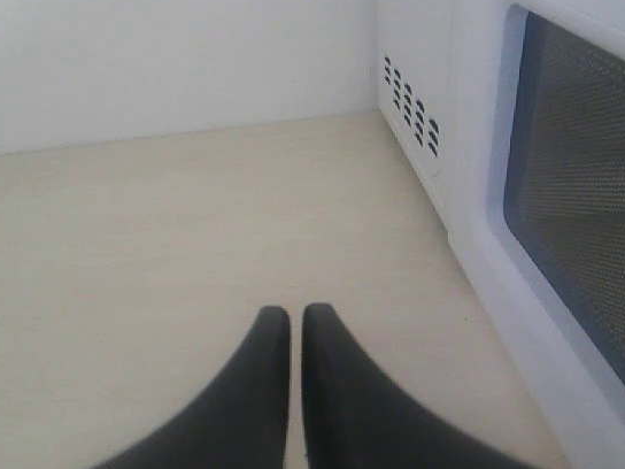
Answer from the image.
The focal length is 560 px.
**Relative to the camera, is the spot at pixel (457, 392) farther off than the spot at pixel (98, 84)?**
no

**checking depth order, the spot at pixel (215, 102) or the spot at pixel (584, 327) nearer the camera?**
the spot at pixel (584, 327)

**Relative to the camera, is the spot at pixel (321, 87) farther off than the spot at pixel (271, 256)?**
yes

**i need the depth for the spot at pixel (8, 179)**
approx. 0.580 metres

